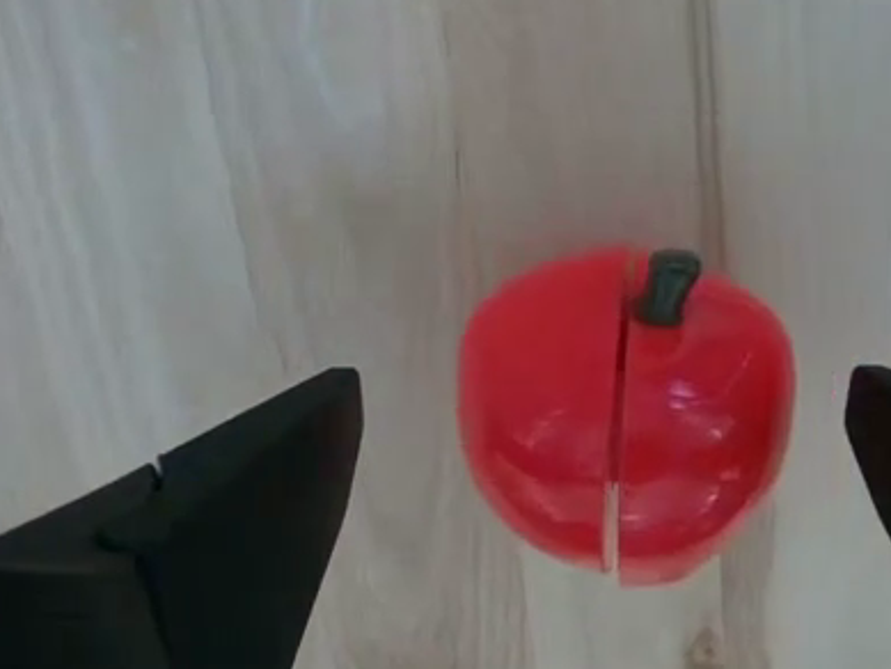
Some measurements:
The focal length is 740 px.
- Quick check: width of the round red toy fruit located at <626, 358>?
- 4.7cm
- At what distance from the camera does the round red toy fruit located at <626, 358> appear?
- 10.3cm
